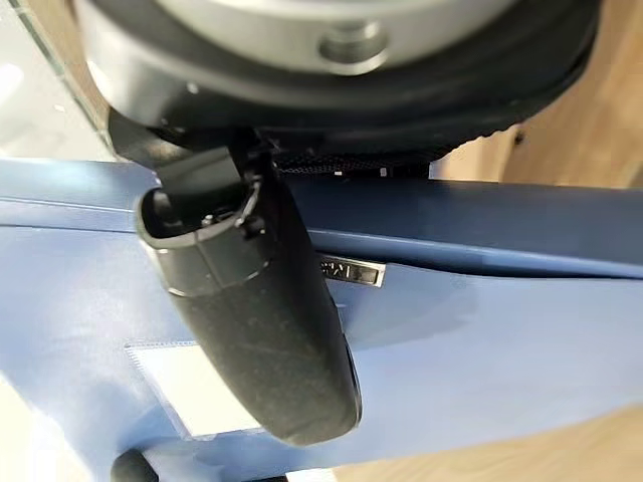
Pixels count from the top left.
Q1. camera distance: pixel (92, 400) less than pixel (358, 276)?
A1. nope

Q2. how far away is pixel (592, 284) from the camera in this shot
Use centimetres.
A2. 9.8

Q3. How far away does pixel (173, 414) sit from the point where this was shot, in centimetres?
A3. 15.3

